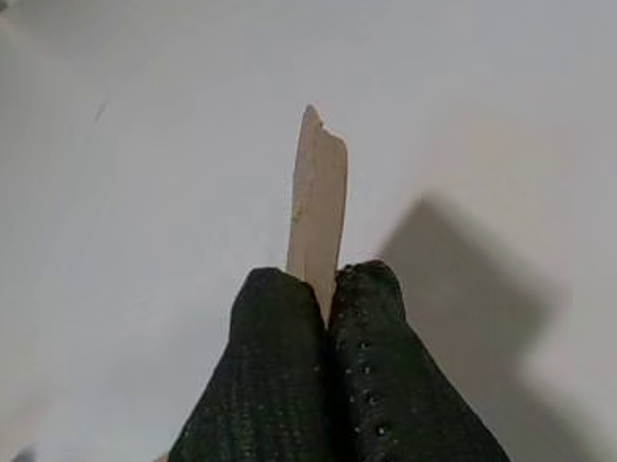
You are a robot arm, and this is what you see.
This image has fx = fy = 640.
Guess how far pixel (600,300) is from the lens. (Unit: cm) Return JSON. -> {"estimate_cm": 11.8}
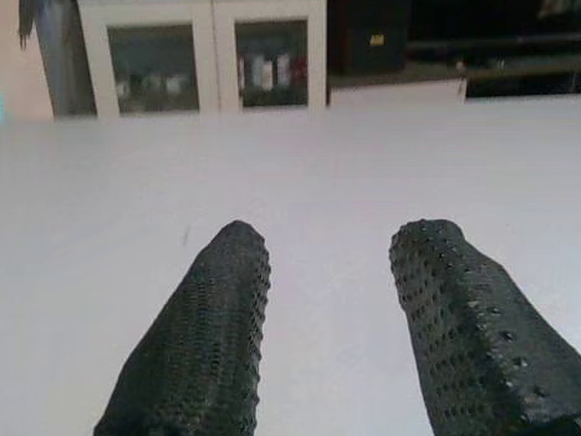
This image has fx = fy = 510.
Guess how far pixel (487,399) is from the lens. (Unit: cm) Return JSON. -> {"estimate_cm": 6.1}
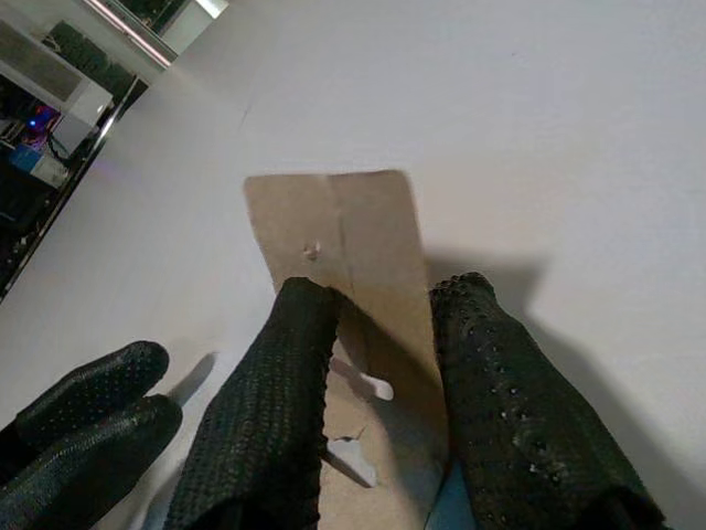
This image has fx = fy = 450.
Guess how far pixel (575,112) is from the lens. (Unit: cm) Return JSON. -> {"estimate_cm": 13.2}
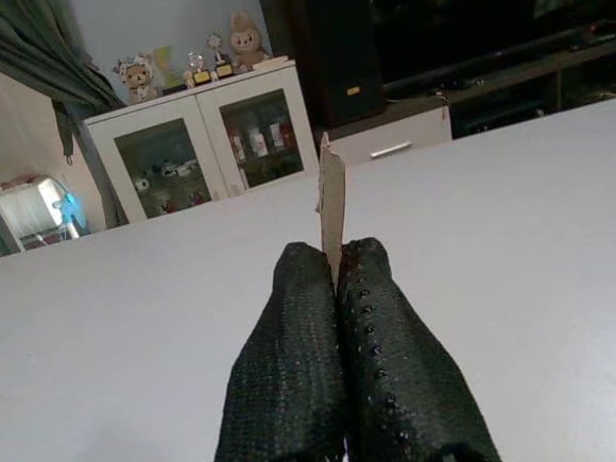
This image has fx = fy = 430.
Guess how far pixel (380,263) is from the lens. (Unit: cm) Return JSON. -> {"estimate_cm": 8.9}
